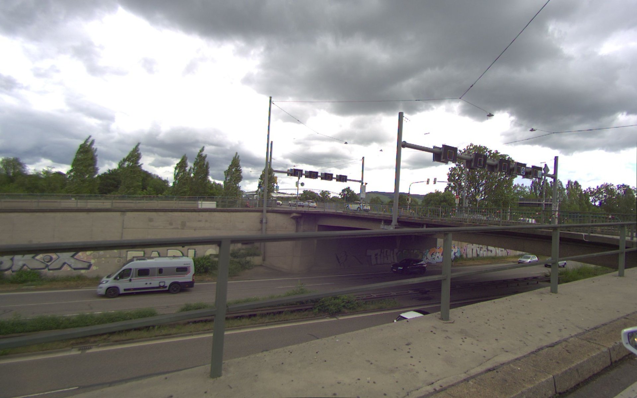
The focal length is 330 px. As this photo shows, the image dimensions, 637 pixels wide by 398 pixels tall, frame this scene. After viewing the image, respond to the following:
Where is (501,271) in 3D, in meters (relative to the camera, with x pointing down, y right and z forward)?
(8.73, 23.48, 42.50)

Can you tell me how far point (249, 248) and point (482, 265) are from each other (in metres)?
33.5

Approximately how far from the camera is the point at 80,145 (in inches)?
1395

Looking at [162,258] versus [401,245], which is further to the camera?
[401,245]

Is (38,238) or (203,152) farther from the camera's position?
(203,152)

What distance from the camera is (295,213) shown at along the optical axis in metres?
36.4

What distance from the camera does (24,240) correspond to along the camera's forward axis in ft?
83.8

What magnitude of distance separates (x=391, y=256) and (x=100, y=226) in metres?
33.6

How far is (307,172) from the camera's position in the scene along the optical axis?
57.7 metres

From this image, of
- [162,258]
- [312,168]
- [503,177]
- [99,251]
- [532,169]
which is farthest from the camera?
[503,177]

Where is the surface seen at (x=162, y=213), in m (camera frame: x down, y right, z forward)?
(1.04, -14.78, 30.46)

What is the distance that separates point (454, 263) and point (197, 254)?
3618 centimetres

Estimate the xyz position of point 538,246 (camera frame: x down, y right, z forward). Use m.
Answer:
(2.39, 11.95, 17.93)

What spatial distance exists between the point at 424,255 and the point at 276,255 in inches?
945

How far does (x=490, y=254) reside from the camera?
189 feet

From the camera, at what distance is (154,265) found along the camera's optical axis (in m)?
24.3

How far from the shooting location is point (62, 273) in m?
26.7

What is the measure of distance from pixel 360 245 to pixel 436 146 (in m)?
17.6

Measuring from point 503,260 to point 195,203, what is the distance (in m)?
49.0

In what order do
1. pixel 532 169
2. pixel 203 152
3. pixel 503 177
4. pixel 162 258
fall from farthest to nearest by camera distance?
pixel 503 177 → pixel 203 152 → pixel 532 169 → pixel 162 258

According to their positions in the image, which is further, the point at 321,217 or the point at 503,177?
the point at 503,177

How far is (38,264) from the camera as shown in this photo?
26.0 meters

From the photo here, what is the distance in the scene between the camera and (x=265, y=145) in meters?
35.1
